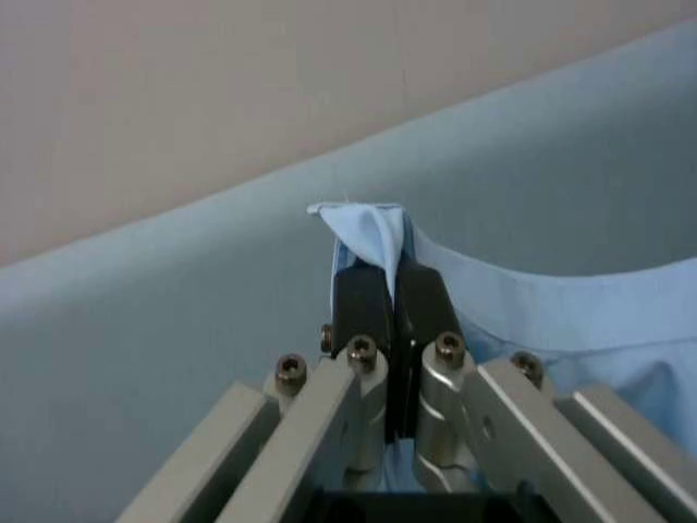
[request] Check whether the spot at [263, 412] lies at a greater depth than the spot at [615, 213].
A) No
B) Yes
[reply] A
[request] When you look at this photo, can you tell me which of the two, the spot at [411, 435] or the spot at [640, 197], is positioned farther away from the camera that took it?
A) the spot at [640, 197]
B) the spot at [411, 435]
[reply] A
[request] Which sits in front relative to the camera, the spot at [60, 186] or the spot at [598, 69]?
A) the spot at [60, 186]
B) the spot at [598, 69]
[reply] B
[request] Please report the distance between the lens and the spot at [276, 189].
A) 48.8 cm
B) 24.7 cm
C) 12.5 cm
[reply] A
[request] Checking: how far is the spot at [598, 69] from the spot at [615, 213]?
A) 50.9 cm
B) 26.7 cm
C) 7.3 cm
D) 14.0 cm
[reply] D
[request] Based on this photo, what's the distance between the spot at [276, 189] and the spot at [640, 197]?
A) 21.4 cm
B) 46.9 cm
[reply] B
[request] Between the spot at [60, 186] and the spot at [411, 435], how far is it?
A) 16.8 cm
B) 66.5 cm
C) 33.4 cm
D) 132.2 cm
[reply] B
